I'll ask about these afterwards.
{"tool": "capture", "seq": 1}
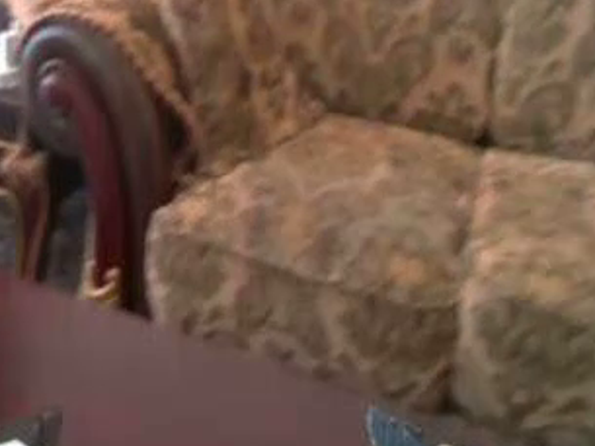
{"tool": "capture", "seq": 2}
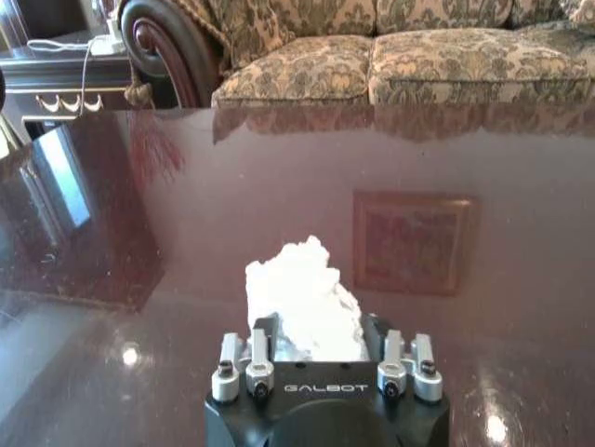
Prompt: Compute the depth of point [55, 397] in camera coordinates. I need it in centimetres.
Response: about 23 cm

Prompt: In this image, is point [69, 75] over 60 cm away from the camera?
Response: yep

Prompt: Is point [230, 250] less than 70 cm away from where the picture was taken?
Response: yep

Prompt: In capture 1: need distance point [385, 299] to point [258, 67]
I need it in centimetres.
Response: about 49 cm

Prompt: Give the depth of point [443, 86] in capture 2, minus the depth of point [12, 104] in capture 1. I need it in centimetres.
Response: -45 cm

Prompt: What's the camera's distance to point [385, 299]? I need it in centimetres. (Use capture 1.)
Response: about 103 cm

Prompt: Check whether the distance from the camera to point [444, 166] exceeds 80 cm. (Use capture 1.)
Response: yep

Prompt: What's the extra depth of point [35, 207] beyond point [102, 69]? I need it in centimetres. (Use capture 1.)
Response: about 24 cm

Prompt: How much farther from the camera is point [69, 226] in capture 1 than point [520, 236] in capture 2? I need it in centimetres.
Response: 117 cm

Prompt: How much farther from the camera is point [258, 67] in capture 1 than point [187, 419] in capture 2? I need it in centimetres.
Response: 112 cm

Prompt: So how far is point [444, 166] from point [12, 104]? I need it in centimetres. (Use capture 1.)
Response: about 92 cm

